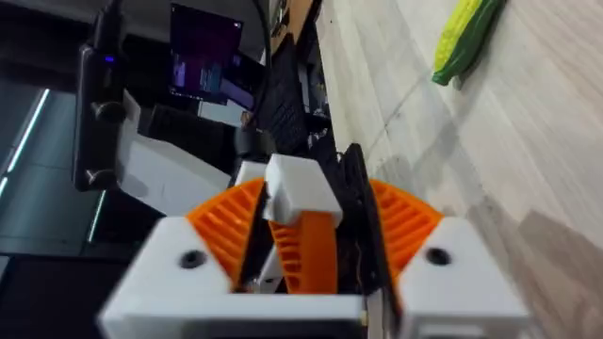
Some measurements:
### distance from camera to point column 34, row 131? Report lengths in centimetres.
Roughly 381.2 cm from the viewpoint.

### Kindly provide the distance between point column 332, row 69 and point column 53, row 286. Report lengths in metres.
Estimated: 1.521 m.

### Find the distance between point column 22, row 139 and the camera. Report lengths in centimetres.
Roughly 372.3 cm.

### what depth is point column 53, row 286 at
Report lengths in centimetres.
Around 143.8 cm.

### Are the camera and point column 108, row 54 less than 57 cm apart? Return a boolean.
True

